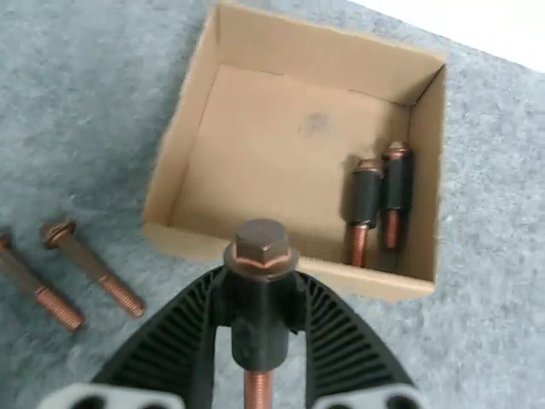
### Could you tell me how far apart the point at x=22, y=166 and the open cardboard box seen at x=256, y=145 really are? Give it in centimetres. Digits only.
15.0

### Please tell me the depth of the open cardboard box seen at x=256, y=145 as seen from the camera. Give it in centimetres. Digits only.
26.6

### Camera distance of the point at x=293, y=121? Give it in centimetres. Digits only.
27.6

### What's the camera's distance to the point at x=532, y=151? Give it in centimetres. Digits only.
29.5

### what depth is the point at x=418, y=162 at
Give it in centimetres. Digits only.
25.2

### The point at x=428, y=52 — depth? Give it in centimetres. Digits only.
24.6

